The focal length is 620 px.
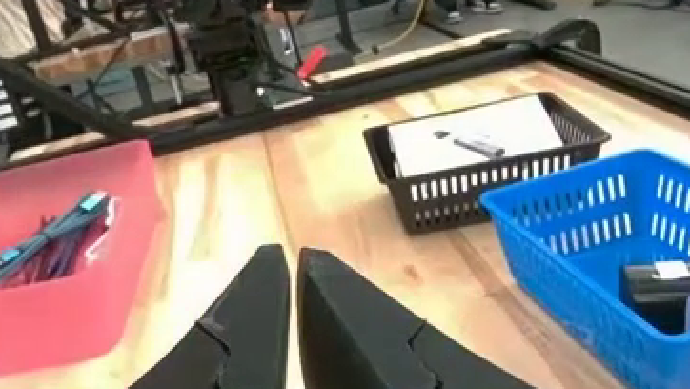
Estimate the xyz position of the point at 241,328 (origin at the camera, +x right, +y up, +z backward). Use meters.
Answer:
(-0.013, -0.016, -0.074)

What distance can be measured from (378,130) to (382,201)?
0.195 ft

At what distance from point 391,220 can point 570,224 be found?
13.7 centimetres

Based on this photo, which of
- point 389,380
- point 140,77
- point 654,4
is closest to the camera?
point 389,380

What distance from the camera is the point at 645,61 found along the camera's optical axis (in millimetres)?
3230

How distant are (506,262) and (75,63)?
5.025ft

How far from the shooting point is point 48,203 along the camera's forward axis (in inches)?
23.11

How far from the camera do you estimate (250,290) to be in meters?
0.09

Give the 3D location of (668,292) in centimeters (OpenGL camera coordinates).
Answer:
(15.2, -4.7, -32.7)

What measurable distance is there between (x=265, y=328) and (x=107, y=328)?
0.36 m

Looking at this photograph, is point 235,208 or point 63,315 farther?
point 235,208

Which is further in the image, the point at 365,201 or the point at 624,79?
the point at 624,79

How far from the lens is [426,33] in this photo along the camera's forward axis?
4078 millimetres

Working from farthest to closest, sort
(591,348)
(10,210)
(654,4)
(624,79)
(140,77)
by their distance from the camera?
(654,4) → (140,77) → (624,79) → (10,210) → (591,348)

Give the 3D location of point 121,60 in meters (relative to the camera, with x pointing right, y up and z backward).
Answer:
(-0.618, 0.372, -1.633)

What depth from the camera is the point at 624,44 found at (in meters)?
3.52

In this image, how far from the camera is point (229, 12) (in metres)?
0.55

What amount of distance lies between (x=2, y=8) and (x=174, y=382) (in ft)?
6.67

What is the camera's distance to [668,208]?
1.309 ft

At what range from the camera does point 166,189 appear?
63.9cm

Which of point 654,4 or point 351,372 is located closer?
point 351,372

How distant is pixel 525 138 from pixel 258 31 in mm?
354

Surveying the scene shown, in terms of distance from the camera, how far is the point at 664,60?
10.517 feet
